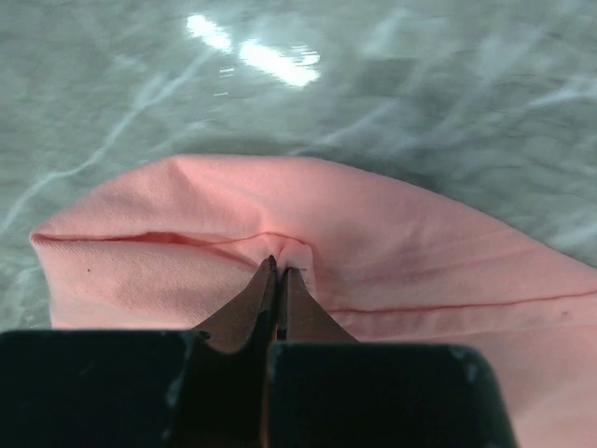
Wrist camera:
> Tell me the distance from the viewpoint to point column 509, row 297.
Somewhere near 0.151 m.
> Let me check the distance from the shirt at column 392, row 243 to point column 509, row 297.
About 0.057 m apart.
> Between point column 350, row 28 and point column 439, row 367, which is further from where the shot was taken?
Point column 350, row 28 lies farther out.
> Is point column 324, row 26 at a shallower depth than point column 318, row 270?
Yep
> From the camera, how far is the shirt at column 392, row 243?
0.143 m, roughly.
> Does point column 245, row 238 fall at a range of less than 0.3 m from the camera?
Yep
> How far back from the lens is point column 491, row 172?
It's roughly 0.140 m from the lens.
